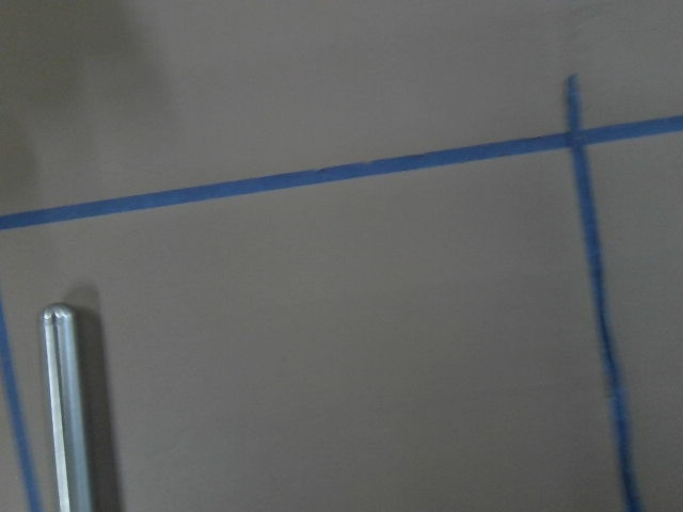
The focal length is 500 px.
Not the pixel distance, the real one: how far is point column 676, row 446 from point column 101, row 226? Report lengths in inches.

approx. 15.4 in

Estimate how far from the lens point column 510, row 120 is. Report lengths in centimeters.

approx. 30.9 cm

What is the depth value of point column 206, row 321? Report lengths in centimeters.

approx. 32.1 cm

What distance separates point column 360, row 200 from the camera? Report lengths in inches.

approx. 12.4 in

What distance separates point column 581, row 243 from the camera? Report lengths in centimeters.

approx. 30.8 cm

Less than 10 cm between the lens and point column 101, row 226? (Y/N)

N

